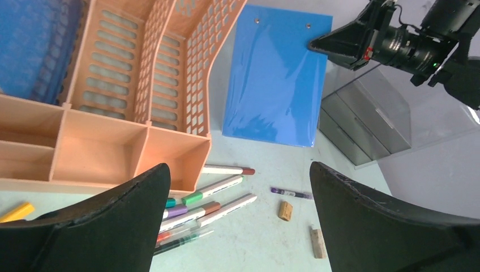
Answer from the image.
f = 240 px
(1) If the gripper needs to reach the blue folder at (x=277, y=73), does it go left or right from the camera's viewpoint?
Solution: Right
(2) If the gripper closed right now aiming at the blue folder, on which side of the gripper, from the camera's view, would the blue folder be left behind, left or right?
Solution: Right
